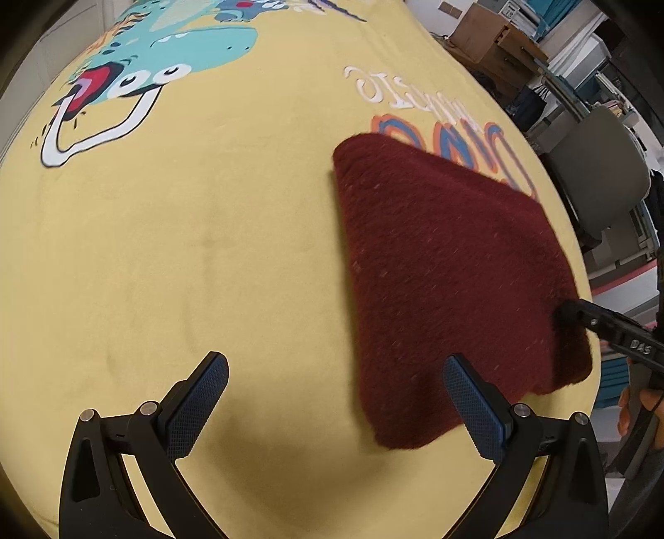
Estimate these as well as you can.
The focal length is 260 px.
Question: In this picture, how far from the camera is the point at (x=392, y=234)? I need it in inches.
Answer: 6.8 in

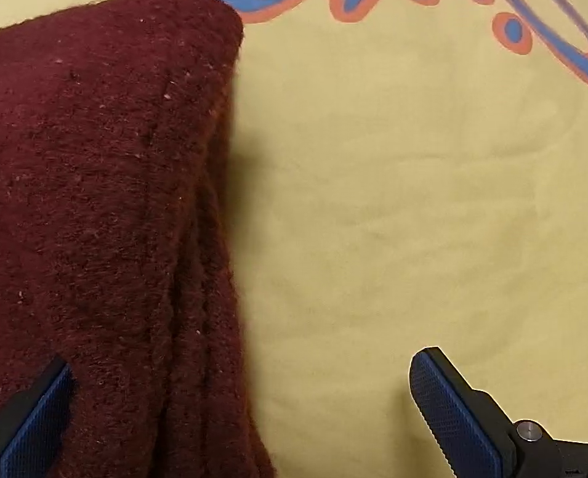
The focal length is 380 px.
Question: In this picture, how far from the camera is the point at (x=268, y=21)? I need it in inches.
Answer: 8.2 in

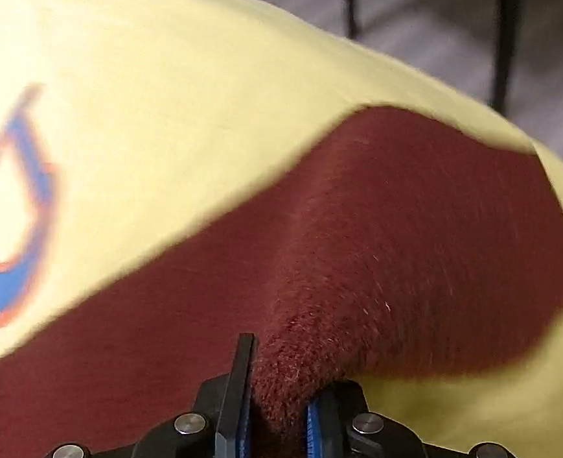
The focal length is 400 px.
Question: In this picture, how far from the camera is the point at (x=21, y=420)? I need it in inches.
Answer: 6.6 in

